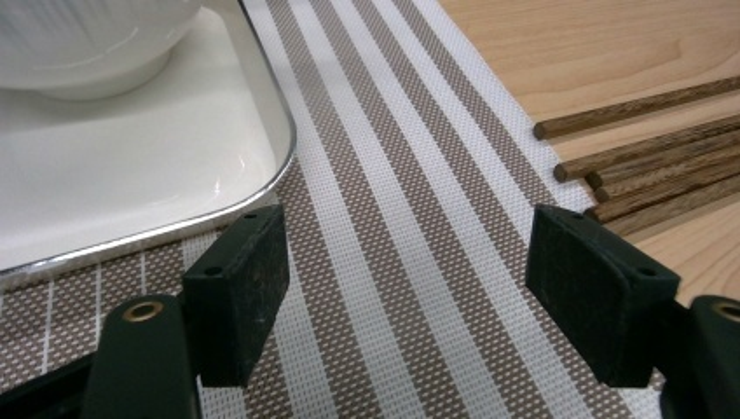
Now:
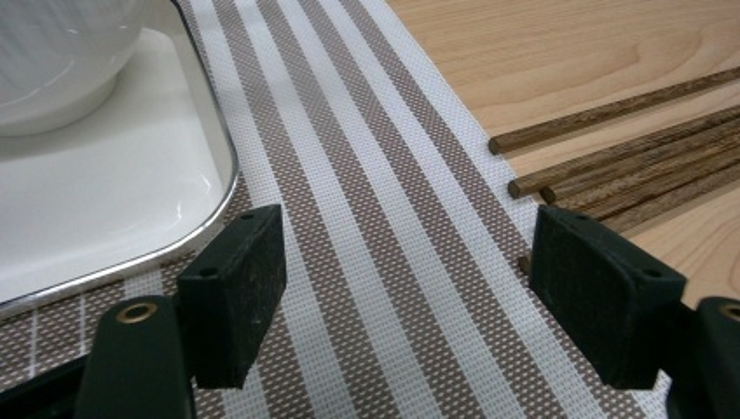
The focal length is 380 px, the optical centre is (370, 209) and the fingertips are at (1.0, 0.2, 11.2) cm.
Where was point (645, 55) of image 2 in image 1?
[687, 51]
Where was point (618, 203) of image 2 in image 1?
[665, 190]
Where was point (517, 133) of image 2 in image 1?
[563, 119]
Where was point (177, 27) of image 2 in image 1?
[228, 6]
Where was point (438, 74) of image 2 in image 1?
[482, 60]
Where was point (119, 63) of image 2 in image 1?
[175, 38]
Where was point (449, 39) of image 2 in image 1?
[491, 28]
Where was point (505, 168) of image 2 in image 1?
[550, 153]
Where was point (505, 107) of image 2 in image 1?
[548, 95]
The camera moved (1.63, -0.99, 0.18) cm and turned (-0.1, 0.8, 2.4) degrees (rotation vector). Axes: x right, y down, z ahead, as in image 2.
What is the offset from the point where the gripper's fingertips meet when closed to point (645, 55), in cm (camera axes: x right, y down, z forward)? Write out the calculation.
Match in image 1: (687, 51)
Lens distortion: small
Corrected for the turn = (687, 51) rotated by (0.1, -0.8, -2.4) degrees = (672, 39)
Disparity in x = 672 - 645 = 27 px
Pixels from centre = 672 - 370 = 302 px
Depth = (focal length * move right - pixels from centre * move ahead) / disparity = (380 * 1.63 - 302 * 0.18) / 27 = (619.4 - 54.36) / 27 = 565.04 / 27 = 20.9 cm
Right of the camera ~ 15.3 cm
Down from the camera ~ -8.6 cm
From the fingertips = (right, down, depth) - fingertips = (15.3, -8.6, 20.9) - (1.0, 0.2, 11.2) = (14.3, -8.8, 9.7) cm
Between the fingers? no
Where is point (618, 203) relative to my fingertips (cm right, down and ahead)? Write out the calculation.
Match in image 1: (665, 190)
Lens distortion: small
Corrected for the turn = (665, 190) rotated by (0.1, -0.8, -2.4) degrees = (656, 177)
Disparity in x = 656 - 618 = 38 px
Pixels from centre = 656 - 370 = 286 px
Depth = (focal length * move right - pixels from centre * move ahead) / disparity = (380 * 1.63 - 286 * 0.18) / 38 = (619.4 - 51.48) / 38 = 567.92 / 38 = 14.9 cm
Right of the camera = (x - centre x) * depth / focal length = (618 - 370) * 14.9 / 380 = 9.7 cm
Down from the camera = (y - centre y) * depth / focal length = (203 - 209) * 14.9 / 380 = -0.2 cm
From the fingertips = (right, down, depth) - fingertips = (9.7, -0.2, 14.9) - (1.0, 0.2, 11.2) = (8.7, -0.4, 3.7) cm
Between the fingers? no
